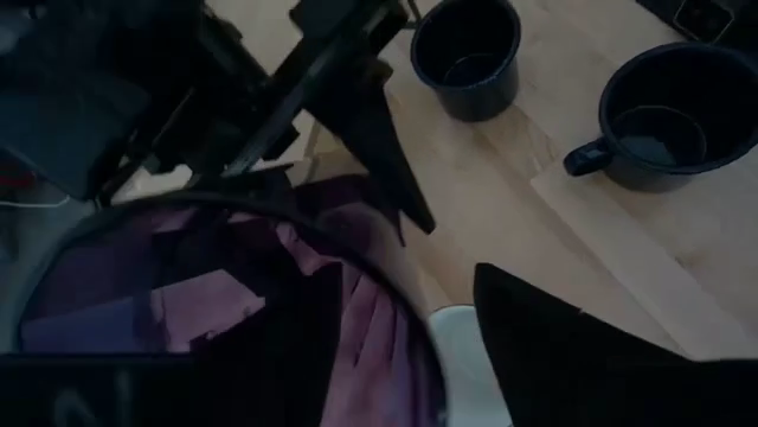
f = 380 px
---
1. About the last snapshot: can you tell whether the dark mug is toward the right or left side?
right
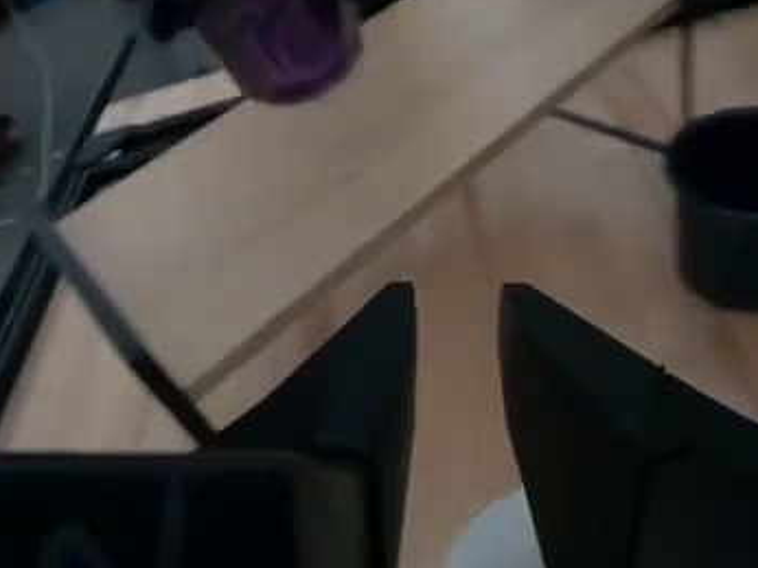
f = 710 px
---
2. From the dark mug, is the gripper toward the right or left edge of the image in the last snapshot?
left
